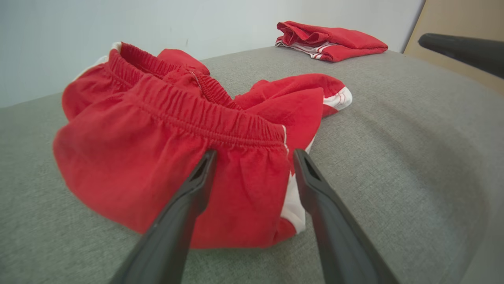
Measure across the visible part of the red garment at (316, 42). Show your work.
Real size ≈ 22.2 cm
Edges: (278, 37), (384, 51)
Apparent size = √((384 - 278)² + (51 - 37)²) = 107 px
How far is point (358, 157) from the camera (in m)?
0.164
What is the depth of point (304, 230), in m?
0.119
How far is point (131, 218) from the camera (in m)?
0.103
